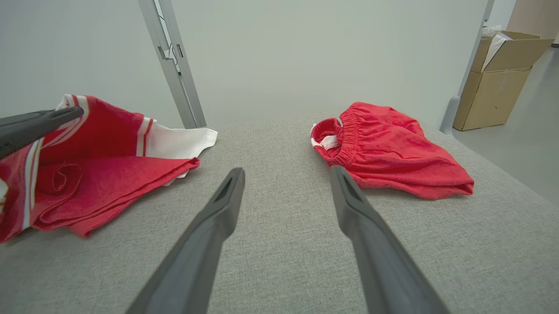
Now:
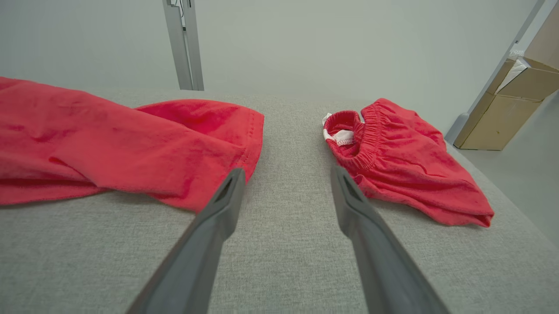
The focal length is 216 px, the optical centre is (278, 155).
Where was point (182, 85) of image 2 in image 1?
[187, 125]
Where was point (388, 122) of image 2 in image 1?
[362, 121]
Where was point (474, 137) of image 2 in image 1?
[473, 116]
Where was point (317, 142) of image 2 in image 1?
[309, 150]
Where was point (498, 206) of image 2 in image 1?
[483, 174]
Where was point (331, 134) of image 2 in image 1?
[318, 141]
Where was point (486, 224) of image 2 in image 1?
[469, 192]
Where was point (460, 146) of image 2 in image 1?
[462, 128]
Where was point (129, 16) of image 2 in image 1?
[131, 74]
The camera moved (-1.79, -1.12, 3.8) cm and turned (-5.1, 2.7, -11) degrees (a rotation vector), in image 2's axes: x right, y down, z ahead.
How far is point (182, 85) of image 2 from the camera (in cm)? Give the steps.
In image 1: (187, 125)
Lens distortion: small
Corrected for the turn = (187, 125) rotated by (5.1, -2.7, 11) degrees = (182, 86)
Disparity in y = 86 − 85 = 1 px, too small to triangulate
Depth by eye ≈ 66.7 cm
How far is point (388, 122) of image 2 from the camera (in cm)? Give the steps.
In image 1: (362, 121)
Lens distortion: small
Corrected for the turn = (362, 121) rotated by (5.1, -2.7, 11) degrees = (358, 118)
Disparity in x = 358 − 388 = -30 px
Pixels from centre = 358 − 278 = 80 px
Depth = (focal length × move right − pixels from centre × move ahead) ÷ disparity = (216 × (-1.79) − 80 × 3.8) ÷ (-30) = (-386.64 − 304) ÷ (-30) = -690.64 ÷ (-30) = 23.0 cm
